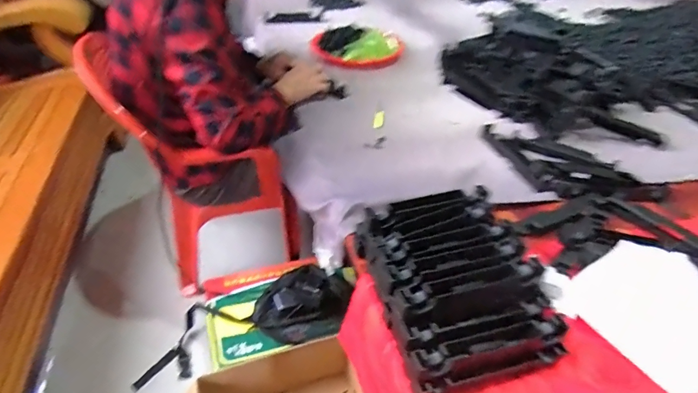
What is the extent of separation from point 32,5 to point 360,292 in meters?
1.655

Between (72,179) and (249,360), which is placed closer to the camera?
(249,360)

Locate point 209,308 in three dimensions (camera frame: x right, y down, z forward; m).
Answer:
(-0.367, 0.295, 1.046)

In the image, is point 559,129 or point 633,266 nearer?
point 633,266

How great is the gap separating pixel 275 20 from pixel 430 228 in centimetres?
114.9

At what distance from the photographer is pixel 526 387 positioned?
1.632 feet

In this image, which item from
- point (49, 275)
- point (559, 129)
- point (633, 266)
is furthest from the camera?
point (49, 275)

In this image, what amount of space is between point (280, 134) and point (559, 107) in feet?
1.947

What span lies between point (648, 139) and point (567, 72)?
22.2cm

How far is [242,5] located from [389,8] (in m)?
0.580

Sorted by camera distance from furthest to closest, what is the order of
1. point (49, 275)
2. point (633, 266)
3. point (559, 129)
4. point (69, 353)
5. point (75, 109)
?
point (75, 109) > point (69, 353) > point (49, 275) > point (559, 129) > point (633, 266)

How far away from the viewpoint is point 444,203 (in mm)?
619

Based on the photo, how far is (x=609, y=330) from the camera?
0.561 metres

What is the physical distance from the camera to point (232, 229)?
50.42 inches

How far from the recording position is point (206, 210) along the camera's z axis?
1040 millimetres

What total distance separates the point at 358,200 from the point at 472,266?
252 millimetres

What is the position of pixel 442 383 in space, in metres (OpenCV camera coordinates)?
(0.107, 0.216, 0.475)

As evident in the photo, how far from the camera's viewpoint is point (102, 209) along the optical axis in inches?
57.63

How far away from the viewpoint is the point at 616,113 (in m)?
1.117

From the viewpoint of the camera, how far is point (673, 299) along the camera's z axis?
21.21 inches

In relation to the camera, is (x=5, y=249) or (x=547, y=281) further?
(x=5, y=249)

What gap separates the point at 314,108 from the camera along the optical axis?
0.986m

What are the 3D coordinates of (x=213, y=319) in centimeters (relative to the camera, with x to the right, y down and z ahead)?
(-34.8, 31.5, 101.8)
